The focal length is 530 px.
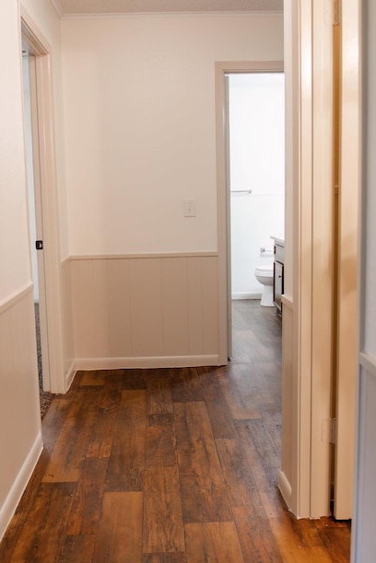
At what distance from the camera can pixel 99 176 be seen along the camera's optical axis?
3628mm

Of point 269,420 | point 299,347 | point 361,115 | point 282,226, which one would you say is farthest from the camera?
point 282,226

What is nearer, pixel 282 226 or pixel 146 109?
pixel 146 109

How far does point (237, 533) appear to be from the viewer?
6.28 ft

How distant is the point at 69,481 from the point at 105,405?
2.84 ft

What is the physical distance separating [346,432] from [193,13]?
284 centimetres

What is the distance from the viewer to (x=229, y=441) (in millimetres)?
2643

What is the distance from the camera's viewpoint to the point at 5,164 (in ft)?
6.79

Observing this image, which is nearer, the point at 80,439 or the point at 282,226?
the point at 80,439

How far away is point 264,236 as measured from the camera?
6.19 meters

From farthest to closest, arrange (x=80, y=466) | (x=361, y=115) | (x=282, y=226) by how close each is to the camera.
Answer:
(x=282, y=226) → (x=80, y=466) → (x=361, y=115)

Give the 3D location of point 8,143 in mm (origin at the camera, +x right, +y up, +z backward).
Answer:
(-736, 569, -2134)

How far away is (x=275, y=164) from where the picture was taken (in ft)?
20.0

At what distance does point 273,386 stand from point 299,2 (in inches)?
89.0

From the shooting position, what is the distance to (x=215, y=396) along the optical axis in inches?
127

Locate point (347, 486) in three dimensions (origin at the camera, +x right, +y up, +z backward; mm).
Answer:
(575, -740, -1974)

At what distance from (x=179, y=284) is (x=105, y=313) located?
562 mm

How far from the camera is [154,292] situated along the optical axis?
3.75 metres

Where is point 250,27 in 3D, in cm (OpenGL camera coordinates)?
(42, 171, -356)

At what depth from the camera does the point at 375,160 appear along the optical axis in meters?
1.19

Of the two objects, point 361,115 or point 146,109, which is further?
point 146,109

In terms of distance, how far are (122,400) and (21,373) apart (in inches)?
41.2

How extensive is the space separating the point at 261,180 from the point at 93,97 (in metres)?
2.97
